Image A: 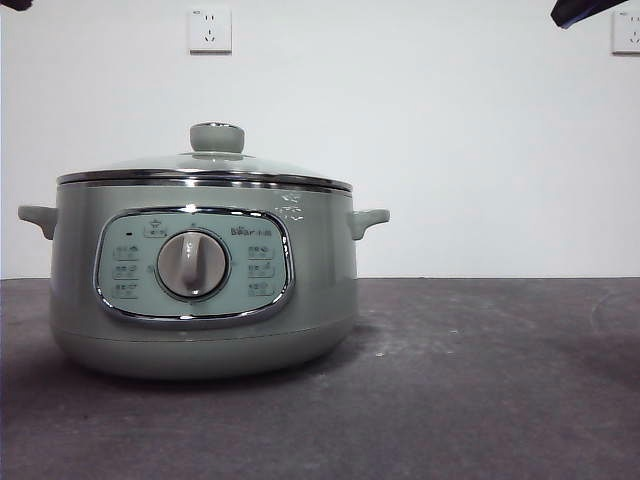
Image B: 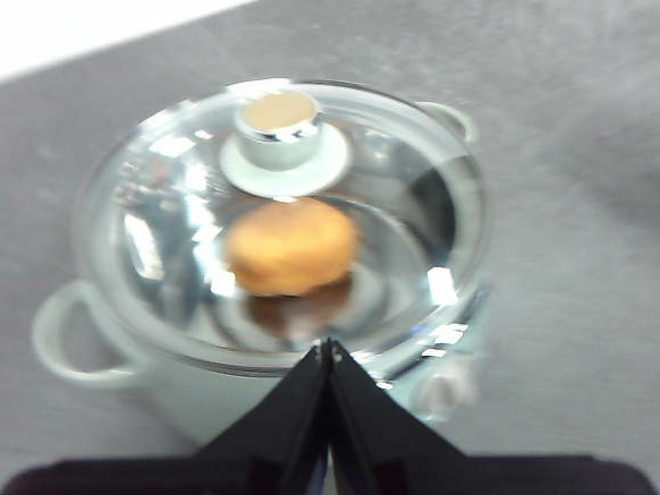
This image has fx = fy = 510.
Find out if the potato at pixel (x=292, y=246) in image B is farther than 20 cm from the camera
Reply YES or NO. YES
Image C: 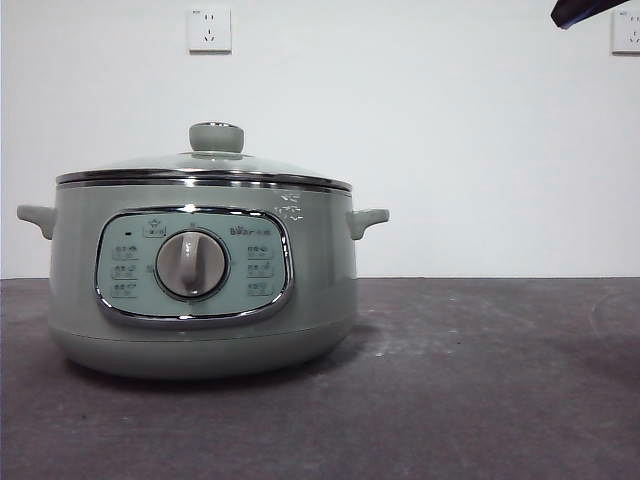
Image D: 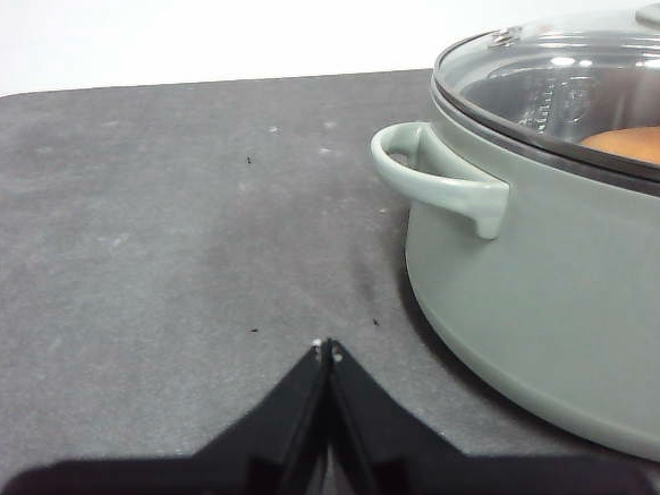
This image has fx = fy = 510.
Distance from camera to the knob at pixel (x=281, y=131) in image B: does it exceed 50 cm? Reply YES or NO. NO
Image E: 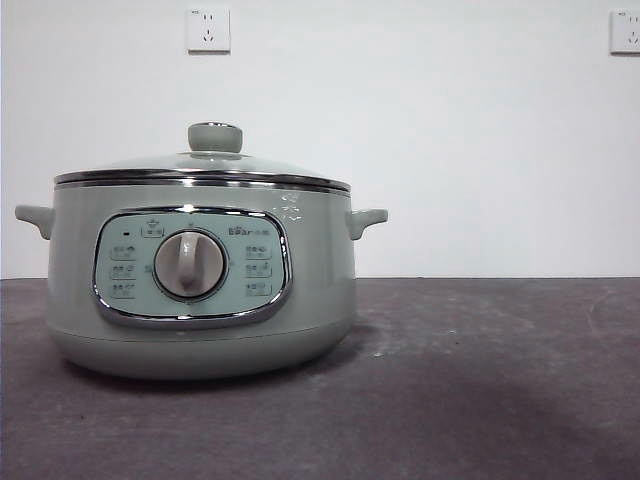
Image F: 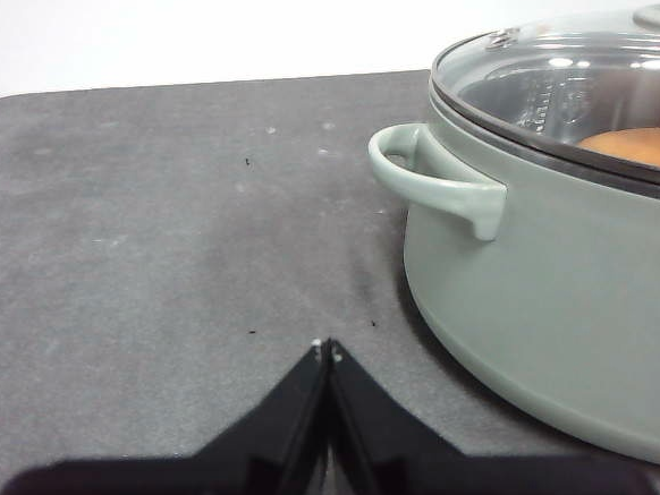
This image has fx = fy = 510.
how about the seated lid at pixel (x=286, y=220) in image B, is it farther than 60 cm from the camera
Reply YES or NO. NO
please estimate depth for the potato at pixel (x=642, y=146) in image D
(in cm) 29.2 cm
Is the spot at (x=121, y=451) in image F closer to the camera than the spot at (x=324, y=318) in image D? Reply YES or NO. YES
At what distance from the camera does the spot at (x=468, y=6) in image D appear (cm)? 72.0 cm
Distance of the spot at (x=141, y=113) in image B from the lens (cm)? 61.6 cm
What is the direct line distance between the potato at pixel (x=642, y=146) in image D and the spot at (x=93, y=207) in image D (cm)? 40.2 cm
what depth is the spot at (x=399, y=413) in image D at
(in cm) 9.2 cm
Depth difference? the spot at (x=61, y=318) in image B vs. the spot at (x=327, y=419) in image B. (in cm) 16.7 cm
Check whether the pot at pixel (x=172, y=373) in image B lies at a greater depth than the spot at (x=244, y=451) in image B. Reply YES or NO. YES
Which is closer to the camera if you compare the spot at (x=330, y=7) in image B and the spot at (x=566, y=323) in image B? The spot at (x=566, y=323) in image B
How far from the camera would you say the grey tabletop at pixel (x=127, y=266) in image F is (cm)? 36.2 cm
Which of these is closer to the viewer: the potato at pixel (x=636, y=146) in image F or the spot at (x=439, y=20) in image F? The potato at pixel (x=636, y=146) in image F
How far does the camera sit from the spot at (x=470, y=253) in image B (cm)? 27.6 cm
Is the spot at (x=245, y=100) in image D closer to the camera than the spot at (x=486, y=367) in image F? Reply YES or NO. NO
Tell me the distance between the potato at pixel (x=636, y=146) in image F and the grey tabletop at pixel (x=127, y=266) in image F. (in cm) 33.0 cm
